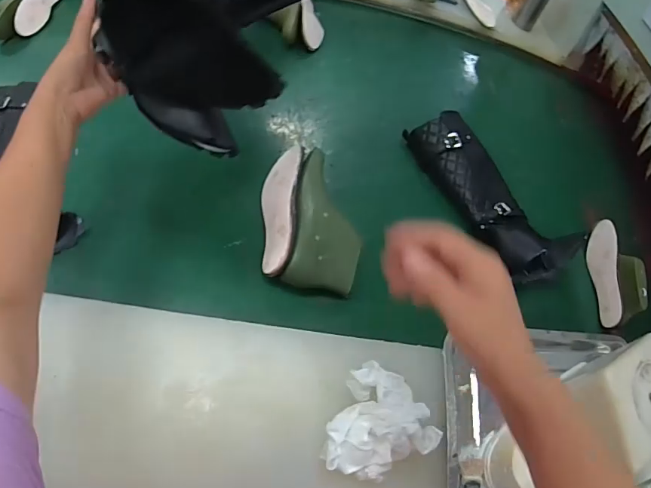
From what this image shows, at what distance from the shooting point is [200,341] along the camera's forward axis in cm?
50.9

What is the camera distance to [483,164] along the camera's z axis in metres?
0.758

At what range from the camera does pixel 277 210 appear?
0.629 meters

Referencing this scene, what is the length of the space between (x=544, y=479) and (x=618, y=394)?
0.188 metres

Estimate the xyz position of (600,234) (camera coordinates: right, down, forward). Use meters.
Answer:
(0.542, -0.034, 0.790)

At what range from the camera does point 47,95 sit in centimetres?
35.8

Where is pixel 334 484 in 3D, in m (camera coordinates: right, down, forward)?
(0.020, 0.258, 0.458)

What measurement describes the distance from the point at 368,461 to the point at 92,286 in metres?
0.406

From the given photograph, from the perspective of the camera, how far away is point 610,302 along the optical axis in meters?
0.723

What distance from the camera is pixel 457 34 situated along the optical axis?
3.892ft

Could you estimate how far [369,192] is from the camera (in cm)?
70.5

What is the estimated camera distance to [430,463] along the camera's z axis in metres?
0.482

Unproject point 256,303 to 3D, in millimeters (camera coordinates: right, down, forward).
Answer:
(-87, 75, 583)

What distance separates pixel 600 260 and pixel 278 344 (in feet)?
2.104

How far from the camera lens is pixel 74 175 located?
62.9 centimetres
